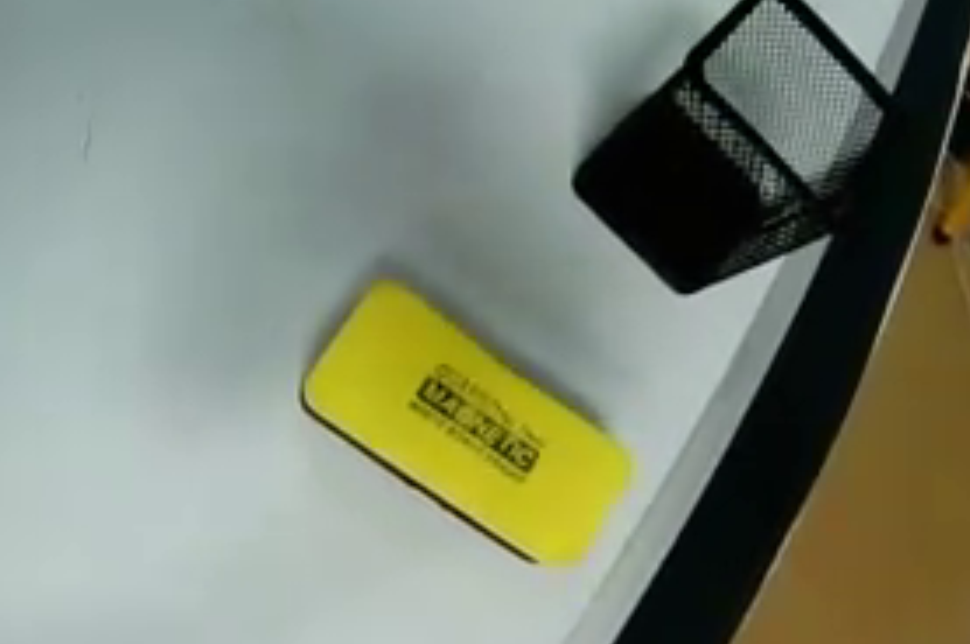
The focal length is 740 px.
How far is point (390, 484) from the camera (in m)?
0.25
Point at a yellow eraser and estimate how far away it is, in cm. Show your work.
Pixel: (400, 383)
Endpoints: (338, 336), (605, 523)
Apparent span = sqrt((605 - 338)^2 + (523 - 336)^2) = 326 px
True span: about 11.0 cm
Depth = focal length * true span / apparent span = 740 * 11.0 / 326 = 25.0 cm
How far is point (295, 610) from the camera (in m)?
0.24
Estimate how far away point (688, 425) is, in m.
0.30
